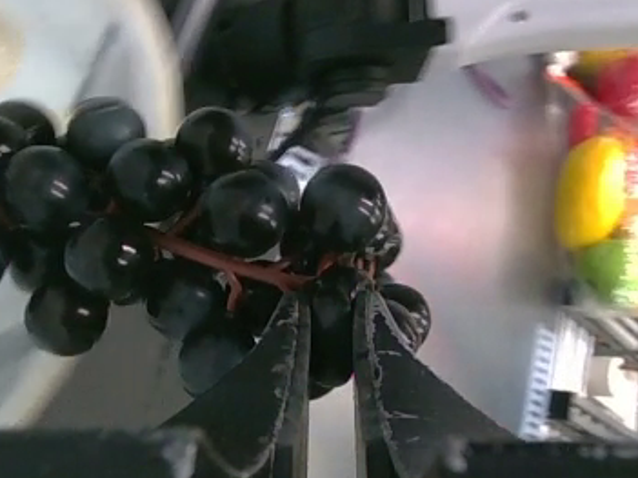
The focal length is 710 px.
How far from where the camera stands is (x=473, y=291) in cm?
62.8

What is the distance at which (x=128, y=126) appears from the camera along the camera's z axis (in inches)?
6.48

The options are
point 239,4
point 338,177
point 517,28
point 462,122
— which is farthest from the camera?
point 462,122

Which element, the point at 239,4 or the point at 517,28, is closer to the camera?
the point at 517,28

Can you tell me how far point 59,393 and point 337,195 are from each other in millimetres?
258

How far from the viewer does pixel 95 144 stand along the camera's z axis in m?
0.160

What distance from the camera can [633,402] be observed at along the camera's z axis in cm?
89.2

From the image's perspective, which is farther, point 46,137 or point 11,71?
point 11,71

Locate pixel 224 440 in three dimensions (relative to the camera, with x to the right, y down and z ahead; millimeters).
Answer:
(-10, 22, 77)

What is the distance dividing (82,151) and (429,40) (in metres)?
0.217

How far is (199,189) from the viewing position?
16.1 centimetres

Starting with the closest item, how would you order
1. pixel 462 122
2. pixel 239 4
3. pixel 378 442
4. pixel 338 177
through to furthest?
pixel 378 442 < pixel 338 177 < pixel 239 4 < pixel 462 122

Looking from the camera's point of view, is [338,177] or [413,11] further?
[413,11]

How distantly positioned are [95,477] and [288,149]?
1.419 feet

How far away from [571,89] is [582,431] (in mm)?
379

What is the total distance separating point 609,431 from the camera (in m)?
0.831

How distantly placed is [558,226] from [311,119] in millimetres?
379

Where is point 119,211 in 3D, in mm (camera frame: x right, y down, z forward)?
(-45, -6, 160)

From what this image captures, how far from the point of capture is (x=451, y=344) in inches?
23.51

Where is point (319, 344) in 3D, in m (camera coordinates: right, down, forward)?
(0.000, 0.016, 0.112)

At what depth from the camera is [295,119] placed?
1.496 feet

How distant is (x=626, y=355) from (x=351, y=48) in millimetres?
722

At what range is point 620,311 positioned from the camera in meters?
0.744
